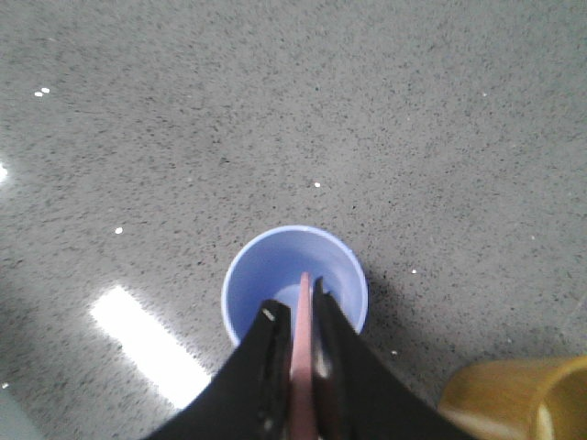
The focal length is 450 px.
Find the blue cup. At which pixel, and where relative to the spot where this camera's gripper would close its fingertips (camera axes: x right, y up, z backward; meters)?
(260, 272), offset (-0.022, -0.008, -0.166)

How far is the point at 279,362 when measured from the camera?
8.4 centimetres

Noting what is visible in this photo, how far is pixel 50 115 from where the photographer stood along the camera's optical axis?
0.408 metres

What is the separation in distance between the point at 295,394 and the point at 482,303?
0.967 feet

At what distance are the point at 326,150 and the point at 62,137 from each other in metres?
0.231

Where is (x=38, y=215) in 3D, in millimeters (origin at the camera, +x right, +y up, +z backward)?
(-208, -5, -375)

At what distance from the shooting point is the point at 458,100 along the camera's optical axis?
406 mm

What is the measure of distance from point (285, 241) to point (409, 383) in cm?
14.8

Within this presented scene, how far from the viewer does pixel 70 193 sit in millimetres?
381

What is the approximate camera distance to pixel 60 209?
37.7 centimetres

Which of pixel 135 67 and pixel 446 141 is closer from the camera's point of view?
pixel 446 141

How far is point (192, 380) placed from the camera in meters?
0.328

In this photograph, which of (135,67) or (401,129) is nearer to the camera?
(401,129)

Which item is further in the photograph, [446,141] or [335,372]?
[446,141]

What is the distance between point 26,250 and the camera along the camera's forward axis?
0.365 meters

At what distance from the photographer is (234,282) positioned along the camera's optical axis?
25.0 centimetres

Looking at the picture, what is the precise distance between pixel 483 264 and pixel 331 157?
0.489 feet

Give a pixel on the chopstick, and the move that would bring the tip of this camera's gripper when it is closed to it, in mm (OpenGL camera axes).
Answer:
(302, 347), offset (-1, 2, 20)

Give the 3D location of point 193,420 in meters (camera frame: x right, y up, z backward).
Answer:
(-0.014, -0.030, -0.066)
